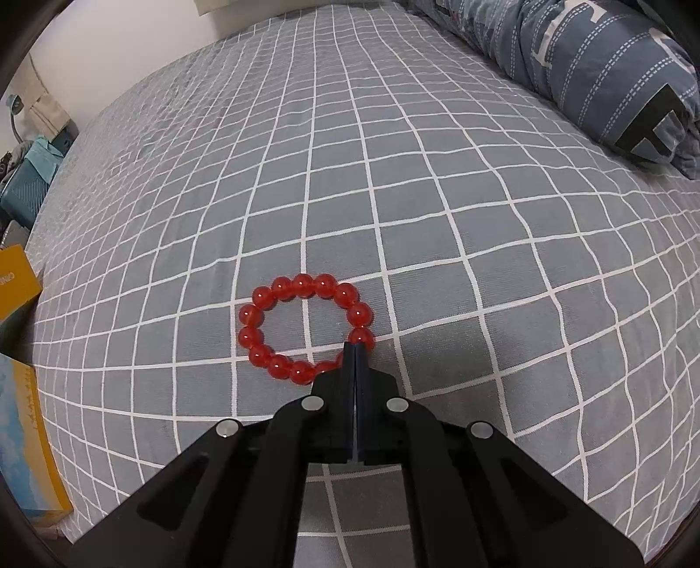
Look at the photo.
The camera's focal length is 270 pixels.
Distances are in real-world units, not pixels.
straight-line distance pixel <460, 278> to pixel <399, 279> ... 3.6 centimeters
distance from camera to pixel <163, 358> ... 15.1 centimeters
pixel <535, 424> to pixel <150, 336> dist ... 26.3 centimeters
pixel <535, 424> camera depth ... 10.7 centimeters
